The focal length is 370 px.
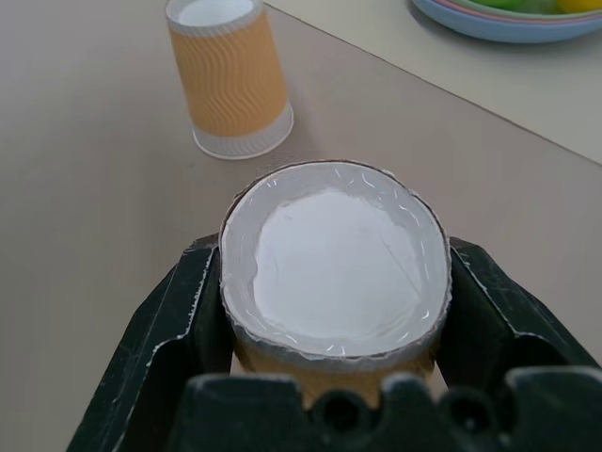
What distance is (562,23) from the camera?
26.5 centimetres

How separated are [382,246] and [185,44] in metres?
0.172

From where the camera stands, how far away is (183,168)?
24.2cm

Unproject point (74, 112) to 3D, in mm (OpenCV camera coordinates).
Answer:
(-170, -85, 283)

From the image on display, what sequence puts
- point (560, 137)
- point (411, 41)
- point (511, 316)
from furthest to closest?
point (411, 41)
point (560, 137)
point (511, 316)

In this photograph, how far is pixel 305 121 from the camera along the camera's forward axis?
0.862 ft

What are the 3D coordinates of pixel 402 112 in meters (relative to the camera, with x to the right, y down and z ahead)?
(0.074, -0.078, 0.262)

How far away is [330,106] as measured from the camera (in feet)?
0.886

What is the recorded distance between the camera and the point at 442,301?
7.1 cm

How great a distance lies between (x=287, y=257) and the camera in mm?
82

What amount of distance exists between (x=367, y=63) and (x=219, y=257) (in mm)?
267

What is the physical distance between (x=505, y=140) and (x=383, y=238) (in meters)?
0.203

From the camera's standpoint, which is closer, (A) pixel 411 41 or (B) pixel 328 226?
(B) pixel 328 226

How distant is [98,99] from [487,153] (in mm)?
288

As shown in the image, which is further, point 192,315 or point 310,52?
point 310,52

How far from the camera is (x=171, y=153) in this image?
0.825ft

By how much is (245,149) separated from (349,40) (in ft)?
0.499

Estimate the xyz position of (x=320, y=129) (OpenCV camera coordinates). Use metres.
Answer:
(0.016, -0.065, 0.257)

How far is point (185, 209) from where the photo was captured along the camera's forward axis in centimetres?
22.2

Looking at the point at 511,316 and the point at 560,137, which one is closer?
the point at 511,316

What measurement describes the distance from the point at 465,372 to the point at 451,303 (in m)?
0.013

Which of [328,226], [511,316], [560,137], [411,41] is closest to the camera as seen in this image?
[511,316]

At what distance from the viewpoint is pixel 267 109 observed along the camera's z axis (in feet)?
0.761
